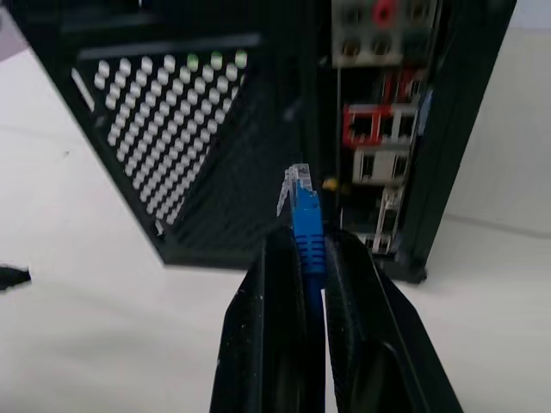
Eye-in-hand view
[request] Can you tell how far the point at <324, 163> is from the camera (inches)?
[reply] 7.1 in
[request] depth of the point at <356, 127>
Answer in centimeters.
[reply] 16.3 cm
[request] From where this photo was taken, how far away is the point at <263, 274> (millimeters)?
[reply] 71 mm
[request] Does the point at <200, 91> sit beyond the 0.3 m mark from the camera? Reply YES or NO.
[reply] NO
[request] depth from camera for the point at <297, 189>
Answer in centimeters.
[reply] 10.1 cm
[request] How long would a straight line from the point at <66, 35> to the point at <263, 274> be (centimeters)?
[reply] 15.2 cm
